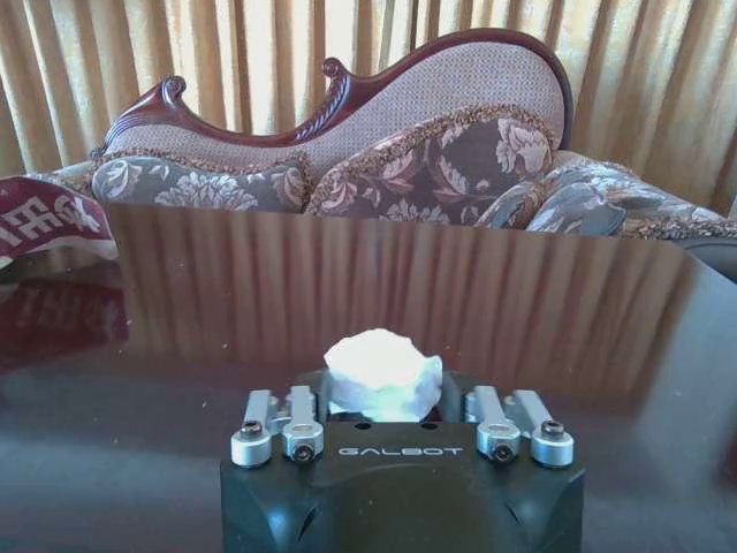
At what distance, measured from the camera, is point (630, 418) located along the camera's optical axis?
0.23 m

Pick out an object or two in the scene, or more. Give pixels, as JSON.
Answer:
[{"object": "crumpled white paper", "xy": [382, 375]}]

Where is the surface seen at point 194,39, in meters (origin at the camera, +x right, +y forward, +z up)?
(-0.750, 1.975, 1.060)

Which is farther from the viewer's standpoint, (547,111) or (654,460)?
(547,111)

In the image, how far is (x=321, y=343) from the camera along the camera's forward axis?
270 mm

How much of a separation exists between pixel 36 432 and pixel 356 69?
2.02 m

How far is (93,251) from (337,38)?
6.108ft

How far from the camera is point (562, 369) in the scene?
10.20 inches

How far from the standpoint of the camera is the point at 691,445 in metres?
0.21

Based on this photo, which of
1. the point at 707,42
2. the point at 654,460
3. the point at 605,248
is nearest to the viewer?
the point at 654,460

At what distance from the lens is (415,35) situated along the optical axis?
6.278 feet

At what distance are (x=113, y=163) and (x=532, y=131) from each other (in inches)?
50.50

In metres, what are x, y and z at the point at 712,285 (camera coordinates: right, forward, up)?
(0.286, 0.367, -0.005)

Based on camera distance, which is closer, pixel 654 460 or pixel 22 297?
pixel 654 460

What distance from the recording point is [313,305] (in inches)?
12.12

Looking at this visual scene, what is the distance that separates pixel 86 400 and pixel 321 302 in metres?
0.15

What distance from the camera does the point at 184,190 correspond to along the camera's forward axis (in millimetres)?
1414

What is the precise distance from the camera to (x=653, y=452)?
206mm
